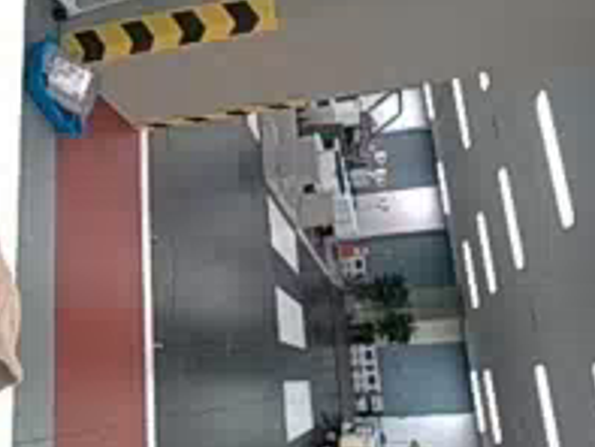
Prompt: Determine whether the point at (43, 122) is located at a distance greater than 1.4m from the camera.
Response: yes

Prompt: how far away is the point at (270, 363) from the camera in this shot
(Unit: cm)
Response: 595.7cm

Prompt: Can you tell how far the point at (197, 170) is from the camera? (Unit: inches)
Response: 163.9in

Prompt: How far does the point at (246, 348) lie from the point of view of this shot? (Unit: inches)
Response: 196.0in

